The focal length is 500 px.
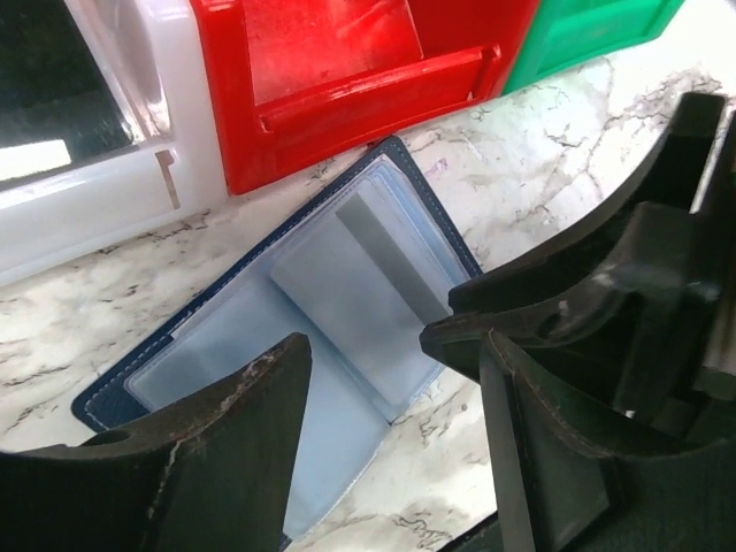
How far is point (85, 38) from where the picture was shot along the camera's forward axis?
0.551 feet

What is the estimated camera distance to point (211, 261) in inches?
7.61

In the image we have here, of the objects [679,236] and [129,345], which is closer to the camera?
[679,236]

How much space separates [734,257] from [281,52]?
17.0 cm

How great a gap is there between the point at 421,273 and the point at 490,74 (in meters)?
0.089

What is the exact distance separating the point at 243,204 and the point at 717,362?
164mm

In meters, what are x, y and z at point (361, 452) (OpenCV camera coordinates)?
(-0.002, 0.078, 0.221)

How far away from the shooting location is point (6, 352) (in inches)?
6.64

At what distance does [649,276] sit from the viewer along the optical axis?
3.57 inches

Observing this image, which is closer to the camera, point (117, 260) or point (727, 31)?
point (117, 260)

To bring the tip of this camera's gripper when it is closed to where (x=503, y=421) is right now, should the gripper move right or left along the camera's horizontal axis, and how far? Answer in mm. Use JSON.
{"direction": "right", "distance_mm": 21}

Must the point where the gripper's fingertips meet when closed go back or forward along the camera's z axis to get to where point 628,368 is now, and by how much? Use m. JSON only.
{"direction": "back", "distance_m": 0.040}

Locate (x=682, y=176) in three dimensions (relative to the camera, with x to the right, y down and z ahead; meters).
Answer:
(0.078, -0.025, 0.115)

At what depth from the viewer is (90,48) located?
0.553 feet

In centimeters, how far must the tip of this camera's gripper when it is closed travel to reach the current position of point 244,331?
7.6

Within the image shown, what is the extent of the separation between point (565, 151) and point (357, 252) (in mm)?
142

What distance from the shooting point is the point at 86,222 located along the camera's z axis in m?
0.144

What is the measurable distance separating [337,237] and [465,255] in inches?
2.74

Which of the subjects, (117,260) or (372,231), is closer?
(117,260)

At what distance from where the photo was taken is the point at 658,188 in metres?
0.120

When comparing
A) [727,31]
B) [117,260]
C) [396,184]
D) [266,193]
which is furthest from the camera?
[727,31]

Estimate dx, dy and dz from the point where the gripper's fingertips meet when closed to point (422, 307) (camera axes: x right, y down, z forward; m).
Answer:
(0.017, -0.006, 0.079)

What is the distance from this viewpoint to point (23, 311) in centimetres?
17.0

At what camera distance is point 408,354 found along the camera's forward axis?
0.740 feet

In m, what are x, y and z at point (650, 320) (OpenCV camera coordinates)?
(0.058, 0.009, 0.096)

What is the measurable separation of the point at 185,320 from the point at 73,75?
0.286ft

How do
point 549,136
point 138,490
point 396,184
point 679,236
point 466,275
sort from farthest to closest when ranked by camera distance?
point 549,136 → point 466,275 → point 396,184 → point 679,236 → point 138,490
